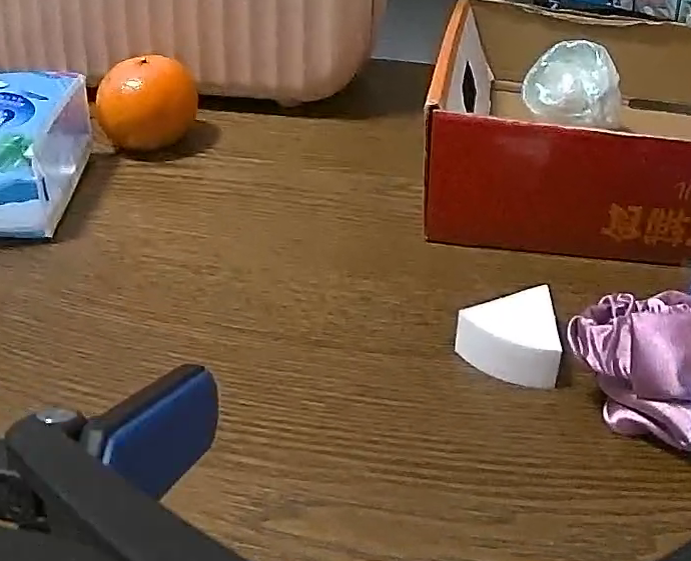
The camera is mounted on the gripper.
I need the depth offset of pixel <241, 101> relative to pixel <449, 92>, please. Something like 153 millimeters.
Of pixel <627, 487> and pixel <91, 267>, which one is farther from the camera? Pixel <91, 267> is deeper.
Pixel <19, 402> — depth? Somewhere near 275 millimeters.
what is distance of pixel <370, 237> to the camera It's roughly 375 millimeters from the lens.
